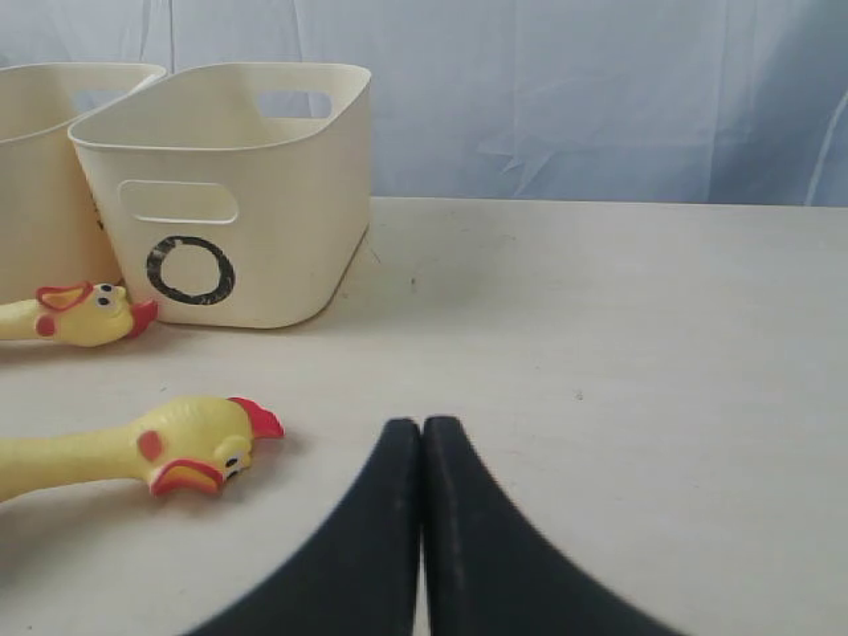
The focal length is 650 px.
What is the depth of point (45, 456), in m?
0.329
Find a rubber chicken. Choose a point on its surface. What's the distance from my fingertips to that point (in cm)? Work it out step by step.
Where the fingertips would meet: pixel (419, 463), depth ≈ 12.0 cm
Rubber chicken: pixel (86, 314), depth ≈ 44.8 cm
Forward = object depth - fingertip depth = 44.8 - 12.0 = 32.8 cm
Right of the fingertips ≈ -22.8 cm
Down from the fingertips ≈ -1.5 cm
Distance = sqrt(forward^2 + right^2 + down^2) = sqrt(32.8^2 + (-22.8)^2 + (-1.5)^2) = 40.0 cm
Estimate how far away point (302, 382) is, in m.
0.437
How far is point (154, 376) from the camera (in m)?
0.446
